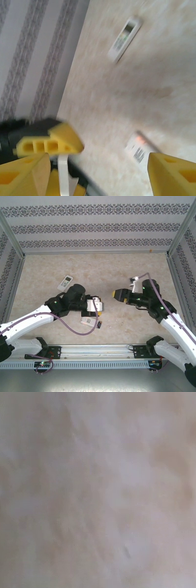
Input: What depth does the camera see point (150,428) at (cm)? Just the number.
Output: 35.7
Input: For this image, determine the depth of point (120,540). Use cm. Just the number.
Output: 32.4
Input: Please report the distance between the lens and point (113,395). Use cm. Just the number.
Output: 39.2
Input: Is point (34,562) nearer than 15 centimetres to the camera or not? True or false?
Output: False.
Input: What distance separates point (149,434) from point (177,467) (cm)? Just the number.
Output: 4.6
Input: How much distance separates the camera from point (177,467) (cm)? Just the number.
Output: 32.9
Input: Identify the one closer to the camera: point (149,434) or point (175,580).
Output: point (175,580)
